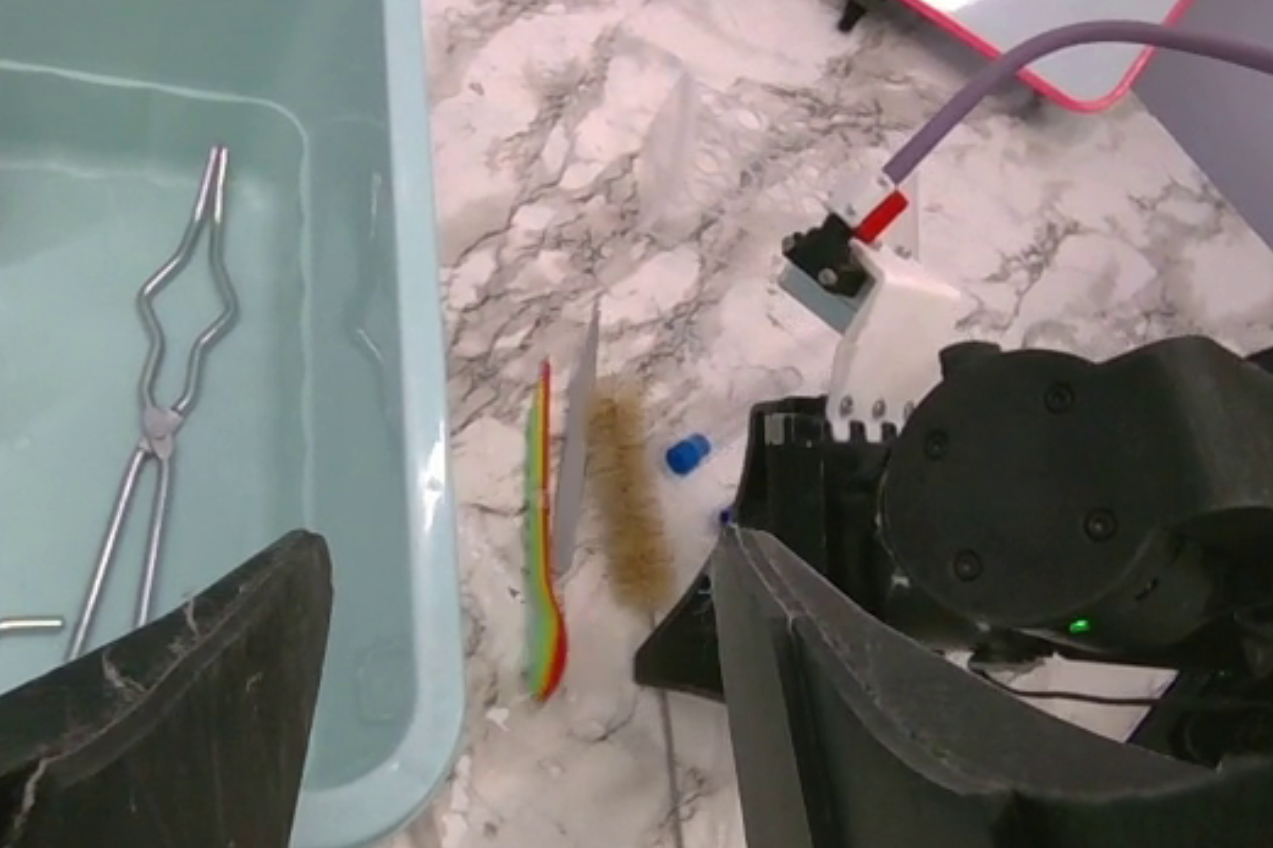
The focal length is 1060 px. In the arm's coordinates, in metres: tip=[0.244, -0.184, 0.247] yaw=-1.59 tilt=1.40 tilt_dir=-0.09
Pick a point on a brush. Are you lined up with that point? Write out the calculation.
Brush: pixel (616, 426)
Where the gripper would land, going straight down: (388, 712)
Error right in the image ≈ 0.112 m
Error up in the image ≈ 0.160 m
Image right, in the arm's axes = (cos(yaw), sin(yaw)) = (cos(-1.59), sin(-1.59)) = (-0.019, -1.000)
Image up, in the arm's axes = (-sin(yaw), cos(yaw)) = (1.000, -0.019)
Move = error right × image right + error up × image up = 0.112 × (-0.019, -1.000) + 0.160 × (1.000, -0.019) = (0.158, -0.115) m
Goal = tip + move = (0.244, -0.184) + (0.158, -0.115) = (0.402, -0.299) m
Distance to move = √(0.158² + (-0.115)²) = 0.195 m
Lined up (within 0.02 m)? 0.195 ≥ 0.02, so no
